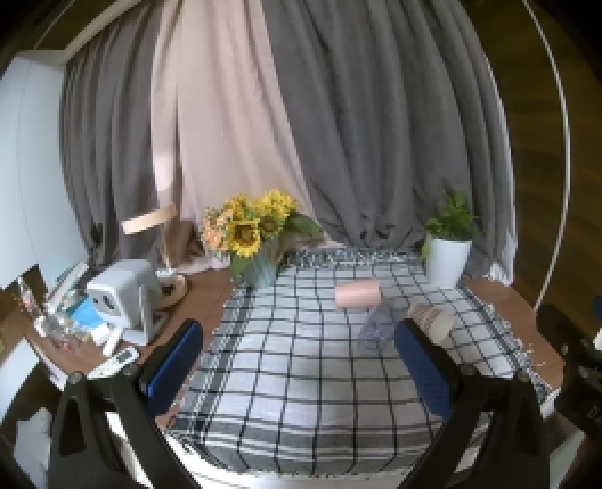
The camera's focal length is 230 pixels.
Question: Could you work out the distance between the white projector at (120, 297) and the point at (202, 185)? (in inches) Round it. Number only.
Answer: 17

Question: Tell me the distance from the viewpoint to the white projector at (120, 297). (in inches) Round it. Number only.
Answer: 15

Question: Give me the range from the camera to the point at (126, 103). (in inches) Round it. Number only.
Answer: 21

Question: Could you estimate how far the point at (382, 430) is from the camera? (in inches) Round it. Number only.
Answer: 10

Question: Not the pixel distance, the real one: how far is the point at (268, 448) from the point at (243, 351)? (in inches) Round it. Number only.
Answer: 9

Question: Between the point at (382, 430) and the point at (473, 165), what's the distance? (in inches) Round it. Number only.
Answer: 27

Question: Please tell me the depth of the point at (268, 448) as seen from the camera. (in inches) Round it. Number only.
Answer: 10

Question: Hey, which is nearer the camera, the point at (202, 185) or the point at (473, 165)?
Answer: point at (473, 165)

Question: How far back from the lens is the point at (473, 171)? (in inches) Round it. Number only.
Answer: 20

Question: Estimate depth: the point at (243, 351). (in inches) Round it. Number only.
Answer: 18

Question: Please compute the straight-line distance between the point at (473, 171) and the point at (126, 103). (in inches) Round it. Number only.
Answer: 46

